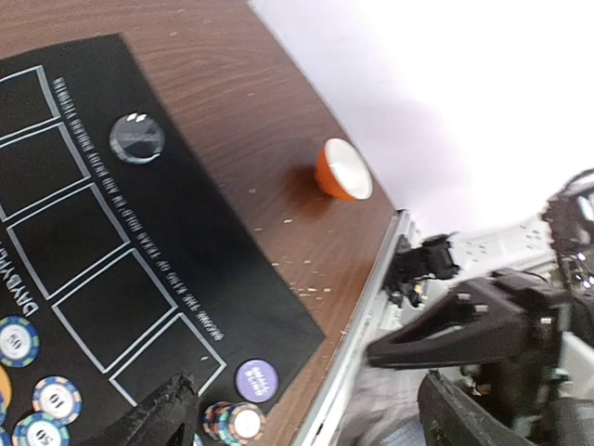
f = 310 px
tool-frame planar TCP move to the blue-white chip near (57, 397):
Left 19 centimetres, then down 10 centimetres.
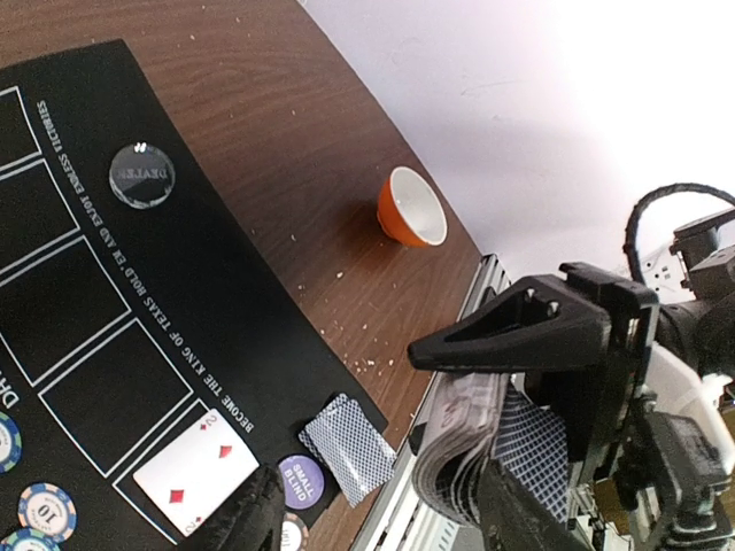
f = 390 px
tool-frame planar TCP move to the playing card near (195, 473):
Left 14 centimetres, then down 14 centimetres.
